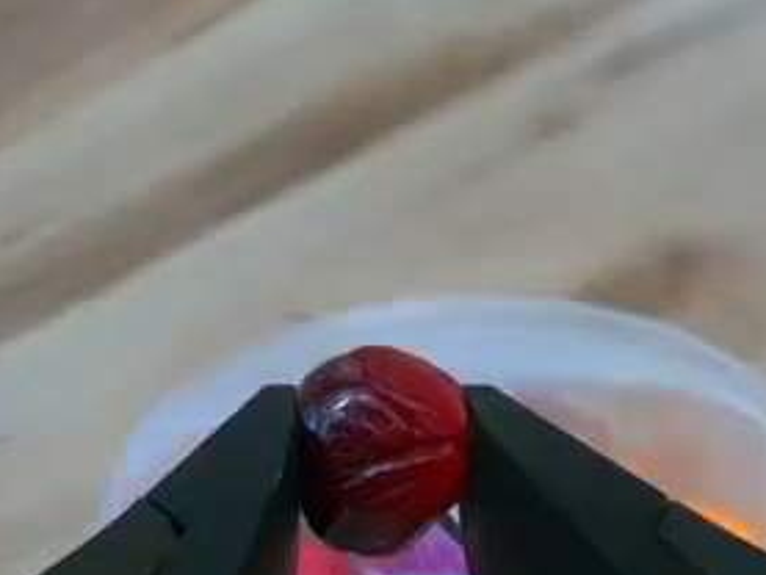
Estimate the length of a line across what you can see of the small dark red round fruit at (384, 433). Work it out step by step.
True span: about 2.2 cm
Edge pixels: (384, 346), (384, 554)
Span in pixels = 554 - 346 = 208 px
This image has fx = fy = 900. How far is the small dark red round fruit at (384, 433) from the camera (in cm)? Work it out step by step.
Depth = focal length * true span / span in pixels = 900 * 2.2 / 208 = 9.5 cm
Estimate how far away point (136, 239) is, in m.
0.229
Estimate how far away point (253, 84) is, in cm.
21.4
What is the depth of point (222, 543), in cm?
6.6
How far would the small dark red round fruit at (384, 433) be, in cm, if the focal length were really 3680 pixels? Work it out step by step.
Depth = focal length * true span / span in pixels = 3680 * 2.2 / 208 = 38.9 cm
